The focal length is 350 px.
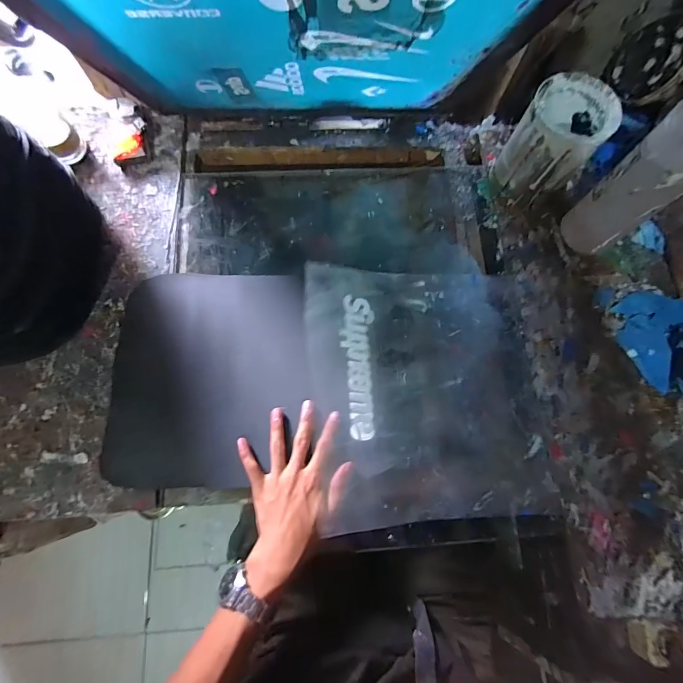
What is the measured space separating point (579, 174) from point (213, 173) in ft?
2.019

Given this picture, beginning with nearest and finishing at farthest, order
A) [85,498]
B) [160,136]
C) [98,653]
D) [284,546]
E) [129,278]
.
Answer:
[284,546], [85,498], [129,278], [160,136], [98,653]

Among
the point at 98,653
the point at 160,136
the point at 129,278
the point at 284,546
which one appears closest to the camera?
the point at 284,546

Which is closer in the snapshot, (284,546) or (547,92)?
(284,546)

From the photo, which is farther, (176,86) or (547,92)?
(547,92)

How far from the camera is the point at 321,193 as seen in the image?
56.0 centimetres

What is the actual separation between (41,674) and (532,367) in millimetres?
1346

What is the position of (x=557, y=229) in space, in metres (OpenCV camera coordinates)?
(0.341, -0.177, 0.553)

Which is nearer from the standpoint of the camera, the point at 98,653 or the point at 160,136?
the point at 160,136

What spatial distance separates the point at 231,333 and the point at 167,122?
1.270ft

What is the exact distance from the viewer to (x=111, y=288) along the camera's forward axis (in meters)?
0.506

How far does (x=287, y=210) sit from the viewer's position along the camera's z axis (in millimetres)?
551

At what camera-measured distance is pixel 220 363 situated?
1.600 ft

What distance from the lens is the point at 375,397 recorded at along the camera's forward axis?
471 mm

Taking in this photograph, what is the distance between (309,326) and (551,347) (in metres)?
0.349

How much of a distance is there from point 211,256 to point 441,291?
1.153 ft

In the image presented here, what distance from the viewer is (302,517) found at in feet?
1.309

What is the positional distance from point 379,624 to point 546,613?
1.127 feet

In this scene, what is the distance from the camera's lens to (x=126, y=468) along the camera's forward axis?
0.444 meters

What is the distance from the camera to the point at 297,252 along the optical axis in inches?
21.01

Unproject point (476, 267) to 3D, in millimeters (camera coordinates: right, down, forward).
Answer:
(209, -114, 540)

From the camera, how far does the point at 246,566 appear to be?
380 mm

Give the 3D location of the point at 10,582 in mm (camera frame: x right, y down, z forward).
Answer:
(-851, 621, 899)
